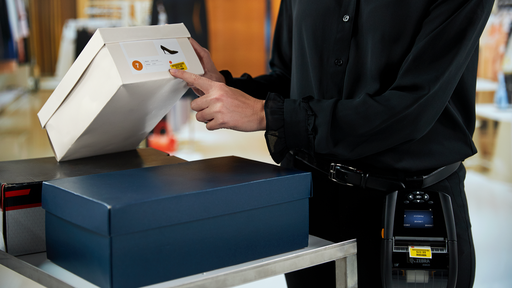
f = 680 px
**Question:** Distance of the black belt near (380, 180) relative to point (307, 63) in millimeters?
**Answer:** 237 millimeters

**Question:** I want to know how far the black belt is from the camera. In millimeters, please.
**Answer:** 1036 millimeters

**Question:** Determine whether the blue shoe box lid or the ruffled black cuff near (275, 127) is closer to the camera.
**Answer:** the blue shoe box lid

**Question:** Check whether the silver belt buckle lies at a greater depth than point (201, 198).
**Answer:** yes

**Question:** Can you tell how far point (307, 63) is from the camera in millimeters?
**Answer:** 1132 millimeters

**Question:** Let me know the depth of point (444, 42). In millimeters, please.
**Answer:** 950 millimeters

